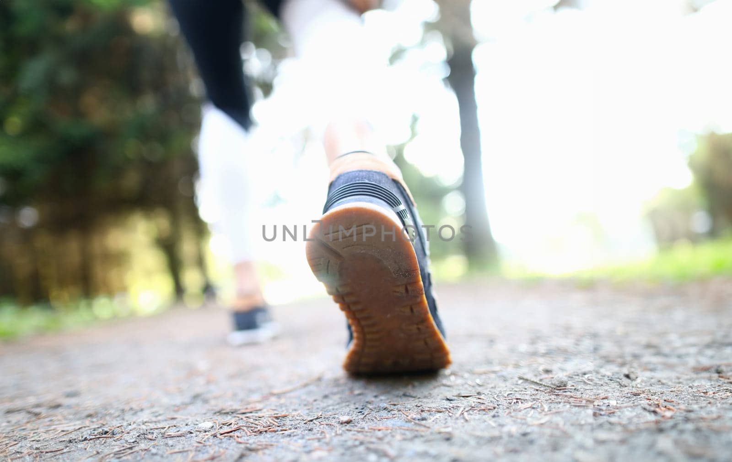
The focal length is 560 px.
Find the distance between the rubber outsole at column 376, row 290 and the camera.

49.3 centimetres.

Report the depth value at the dark blue shoe upper at column 395, row 202.

51.1 centimetres.

Tell me the distance from the viewpoint to the spot at column 364, row 169.

53.0 centimetres.

how about the spot at column 349, row 240, is it farther than 27 centimetres from the camera
(yes/no)

Yes.

What distance is there between the rubber outsole at column 376, row 290 and the dark blue shoe upper at column 395, row 202?

8.2 centimetres.

I need the actual distance from the spot at column 350, row 280 to the spot at column 370, row 341, not the on-screen one.

8.1 centimetres.

Could you check if the spot at column 370, row 341 is closer to the camera than 37 centimetres? (yes/no)

No.

